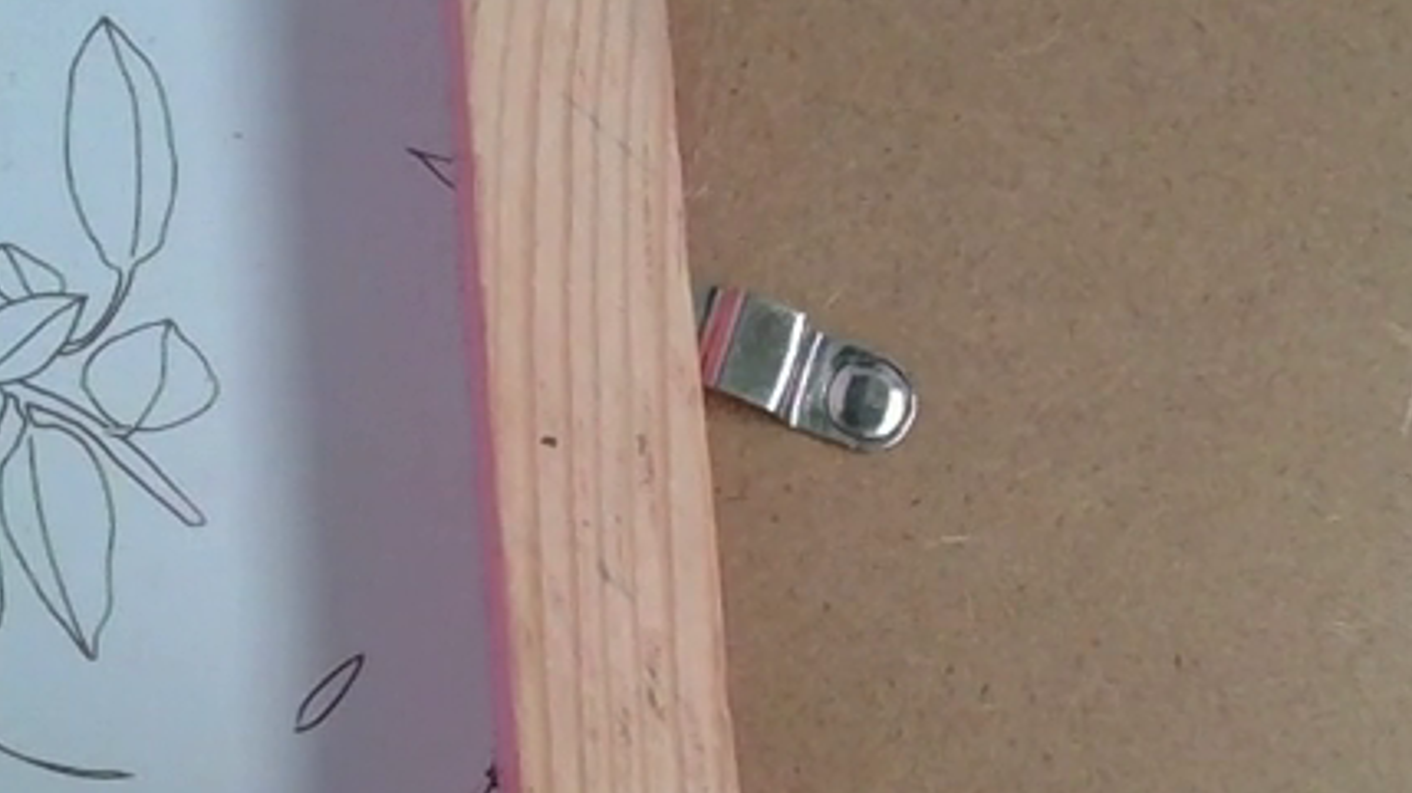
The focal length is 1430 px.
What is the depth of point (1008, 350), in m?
0.114
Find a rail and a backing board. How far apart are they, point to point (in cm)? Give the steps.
Rail: at (603, 445), depth ≈ 9.5 cm
Backing board: at (1367, 610), depth ≈ 11.2 cm
Offset across the image ≈ 6.1 cm
Depth offset = 11.2 - 9.5 = 1.7 cm
Total distance = sqrt(offset across the image^2 + depth offset^2) = sqrt(6.1^2 + 1.7^2) = 6.3 cm
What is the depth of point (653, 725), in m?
0.092
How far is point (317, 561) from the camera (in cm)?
10.9
